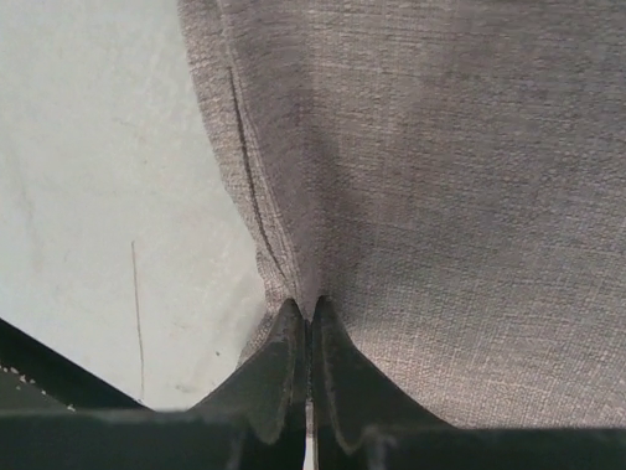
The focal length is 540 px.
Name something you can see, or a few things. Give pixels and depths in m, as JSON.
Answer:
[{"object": "napkin", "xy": [555, 176], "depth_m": 0.113}]

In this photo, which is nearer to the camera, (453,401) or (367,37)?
(367,37)

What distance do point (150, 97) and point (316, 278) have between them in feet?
0.206

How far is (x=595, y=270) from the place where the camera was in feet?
0.399

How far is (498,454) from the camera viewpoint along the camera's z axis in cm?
3.1

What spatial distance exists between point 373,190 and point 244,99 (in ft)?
0.120

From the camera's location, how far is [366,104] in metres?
0.118

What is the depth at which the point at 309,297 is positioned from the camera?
145 mm

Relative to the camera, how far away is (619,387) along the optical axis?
13.6cm

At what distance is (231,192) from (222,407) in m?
0.074

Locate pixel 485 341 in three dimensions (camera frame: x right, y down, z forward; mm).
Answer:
(46, 28, 141)

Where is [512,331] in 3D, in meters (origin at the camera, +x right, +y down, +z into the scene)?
(0.052, 0.025, 0.137)

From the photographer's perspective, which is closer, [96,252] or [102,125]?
[102,125]

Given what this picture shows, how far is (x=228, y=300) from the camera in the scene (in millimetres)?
163

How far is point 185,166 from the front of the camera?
0.465 feet

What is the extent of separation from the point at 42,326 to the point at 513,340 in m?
0.165

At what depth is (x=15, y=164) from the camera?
0.524 ft

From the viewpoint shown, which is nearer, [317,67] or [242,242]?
[317,67]
